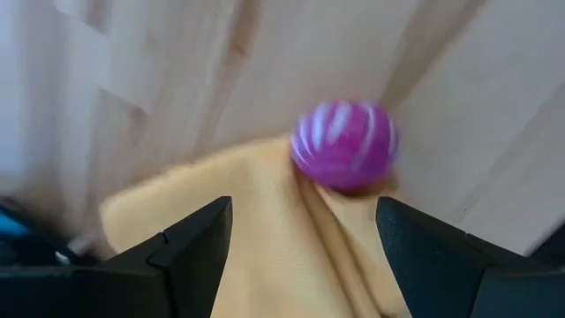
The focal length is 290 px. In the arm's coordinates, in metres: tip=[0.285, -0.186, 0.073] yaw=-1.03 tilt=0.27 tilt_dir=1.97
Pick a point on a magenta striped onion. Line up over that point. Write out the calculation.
Magenta striped onion: pixel (343, 145)
Spot straight below the gripper: (327, 172)
Offset right in the image ≈ 0.008 m
Offset up in the image ≈ 0.016 m
Image right, in the arm's axes = (cos(yaw), sin(yaw)) = (cos(-1.03), sin(-1.03)) = (0.515, -0.857)
Image up, in the arm's axes = (-sin(yaw), cos(yaw)) = (0.857, 0.515)
Move = offset right · image right + offset up · image up = 0.008 · (0.515, -0.857) + 0.016 · (0.857, 0.515) = (0.018, 0.001) m
Goal = tip + move = (0.285, -0.186) + (0.018, 0.001) = (0.303, -0.185) m
Length of the move = √(0.018² + 0.001²) = 0.018 m
Lined up before the move (within 0.02 m)? 0.018 < 0.02, so yes
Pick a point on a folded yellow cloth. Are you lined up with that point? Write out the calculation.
Folded yellow cloth: pixel (264, 238)
Spot straight below the gripper: (327, 172)
Offset right in the image ≈ -0.040 m
Offset up in the image ≈ -0.054 m
Image right, in the arm's axes = (cos(yaw), sin(yaw)) = (cos(-1.03), sin(-1.03)) = (0.515, -0.857)
Image up, in the arm's axes = (-sin(yaw), cos(yaw)) = (0.857, 0.515)
Move = offset right · image right + offset up · image up = -0.040 · (0.515, -0.857) + (-0.054) · (0.857, 0.515) = (-0.067, 0.006) m
Goal = tip + move = (0.285, -0.186) + (-0.067, 0.006) = (0.218, -0.180) m
Length of the move = √((-0.067)² + 0.006²) = 0.067 m
Lined up (within 0.02 m)? 0.067 ≥ 0.02, so no
